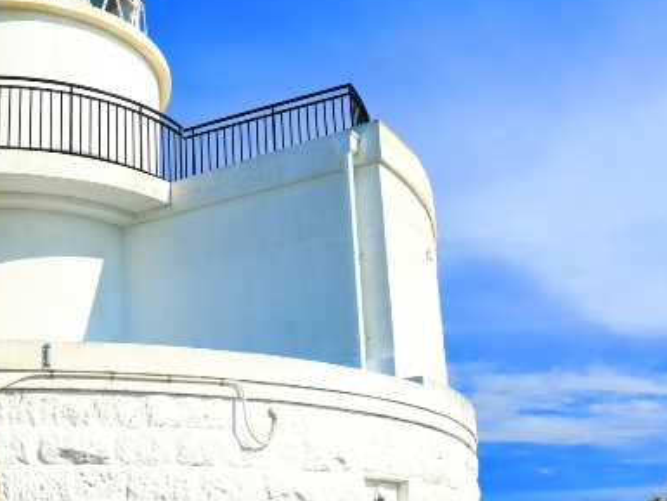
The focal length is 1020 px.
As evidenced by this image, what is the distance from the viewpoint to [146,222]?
1192cm

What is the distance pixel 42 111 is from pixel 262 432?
5.39 metres

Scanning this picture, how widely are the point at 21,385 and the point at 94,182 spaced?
13.0 feet

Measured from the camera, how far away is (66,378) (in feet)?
24.9

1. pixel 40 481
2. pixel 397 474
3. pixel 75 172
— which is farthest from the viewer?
pixel 75 172

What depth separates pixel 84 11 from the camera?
12.6 meters

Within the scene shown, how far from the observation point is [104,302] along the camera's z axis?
38.2 feet

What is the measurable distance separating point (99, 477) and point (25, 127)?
17.6 ft

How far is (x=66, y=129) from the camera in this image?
38.6ft

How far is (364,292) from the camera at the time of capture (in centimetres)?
1055

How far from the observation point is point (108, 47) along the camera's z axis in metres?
12.9

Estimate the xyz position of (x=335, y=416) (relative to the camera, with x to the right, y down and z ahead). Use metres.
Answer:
(0.01, 1.42, 8.67)

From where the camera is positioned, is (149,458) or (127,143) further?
(127,143)

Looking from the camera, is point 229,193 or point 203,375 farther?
point 229,193

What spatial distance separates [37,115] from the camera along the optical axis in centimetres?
1164

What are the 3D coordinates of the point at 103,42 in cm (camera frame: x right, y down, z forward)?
(-292, -263, 1288)

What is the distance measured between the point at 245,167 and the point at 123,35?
3.02 m

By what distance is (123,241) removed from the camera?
1206 cm

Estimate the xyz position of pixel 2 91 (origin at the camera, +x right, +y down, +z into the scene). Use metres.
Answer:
(-3.81, -1.84, 11.60)

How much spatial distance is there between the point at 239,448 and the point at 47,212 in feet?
15.2

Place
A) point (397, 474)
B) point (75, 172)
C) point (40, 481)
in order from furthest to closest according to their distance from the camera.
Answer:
point (75, 172)
point (397, 474)
point (40, 481)

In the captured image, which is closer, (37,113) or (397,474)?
(397,474)

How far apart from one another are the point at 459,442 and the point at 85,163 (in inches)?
196
